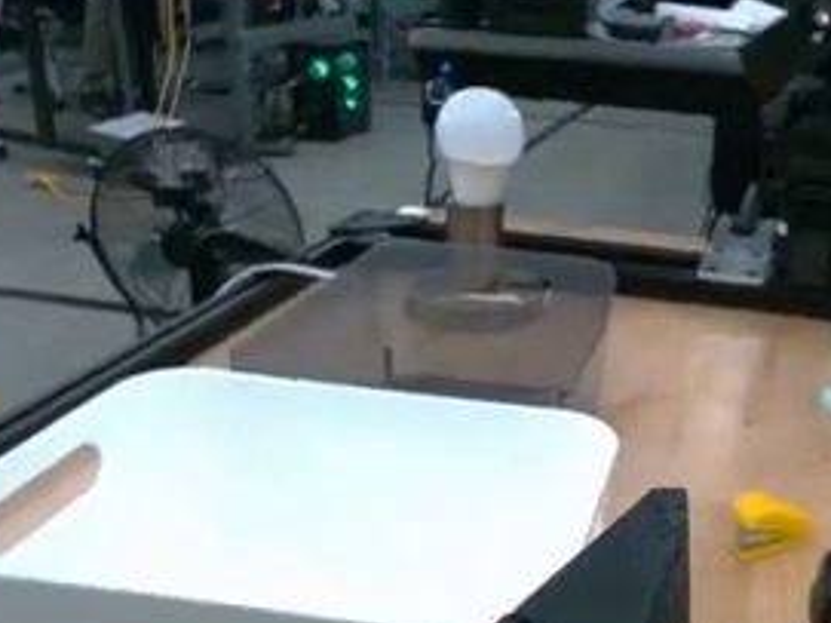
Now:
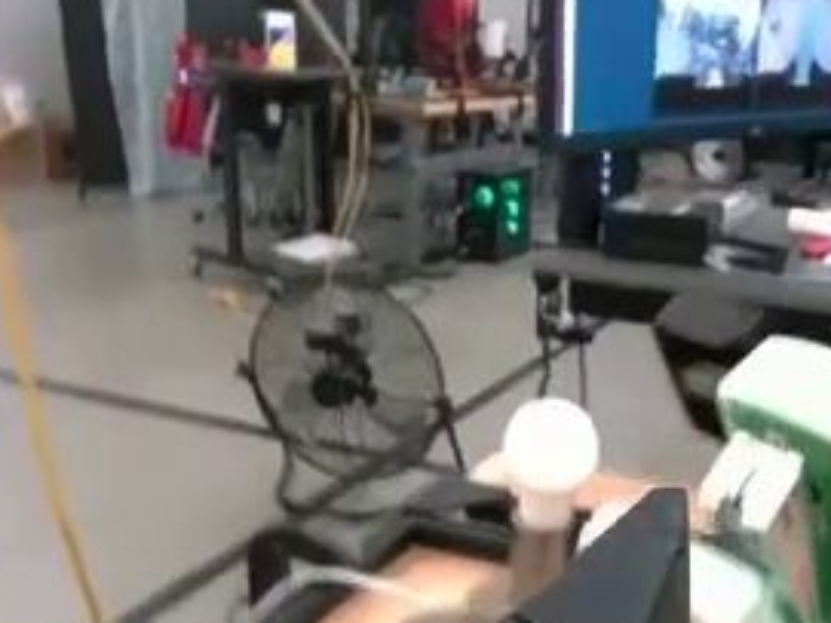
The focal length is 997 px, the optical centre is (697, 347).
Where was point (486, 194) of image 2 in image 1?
[320, 67]
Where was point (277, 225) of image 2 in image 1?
[89, 107]
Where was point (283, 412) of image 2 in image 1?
[132, 277]
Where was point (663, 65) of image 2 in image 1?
out of view
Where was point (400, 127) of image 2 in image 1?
[218, 1]
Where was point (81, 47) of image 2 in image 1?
out of view
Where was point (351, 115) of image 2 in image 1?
out of view
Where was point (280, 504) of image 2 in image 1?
hidden
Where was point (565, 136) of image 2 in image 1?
out of view
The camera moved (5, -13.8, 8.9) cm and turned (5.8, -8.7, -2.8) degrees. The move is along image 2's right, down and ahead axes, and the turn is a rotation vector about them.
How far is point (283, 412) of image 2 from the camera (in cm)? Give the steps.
In image 1: (132, 277)
Lens distortion: small
With the camera's turn undone = (132, 277) rotated by (-5.8, 8.7, 2.8) degrees = (320, 358)
Parallax in y = 358 - 412 = -54 px
Pixels from centre = 358 - 347 = 11 px
Depth = (focal length * move down - pixels from centre * move ahead) / parallax = (997 * (-13.8) - 11 * 8.9) / (-54) = (-13758.6 - 97.9) / (-54) = -13856.5 / (-54) = 256.6 cm
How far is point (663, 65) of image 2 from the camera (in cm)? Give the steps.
In image 1: out of view, so can't triangulate
Estimated depth ≈ 101.5 cm
